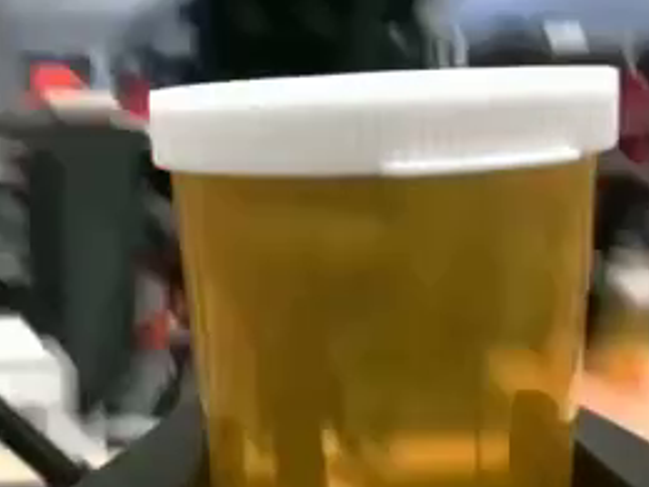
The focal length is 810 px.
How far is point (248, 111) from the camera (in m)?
0.070
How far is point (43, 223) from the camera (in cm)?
19.8
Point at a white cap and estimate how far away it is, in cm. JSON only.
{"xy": [465, 118], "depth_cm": 6.8}
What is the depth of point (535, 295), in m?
0.075
